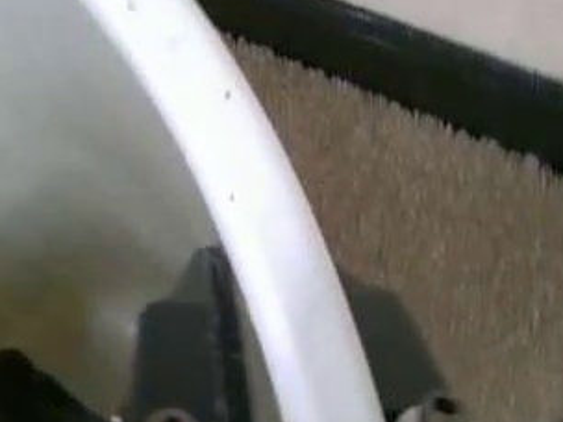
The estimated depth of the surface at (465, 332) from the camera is 33.0 cm.
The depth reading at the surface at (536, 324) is 32.7 cm.
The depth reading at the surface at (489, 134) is 34.1 cm.
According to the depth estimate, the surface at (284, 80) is 36.9 cm from the camera.
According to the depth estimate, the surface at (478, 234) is 33.8 cm from the camera.
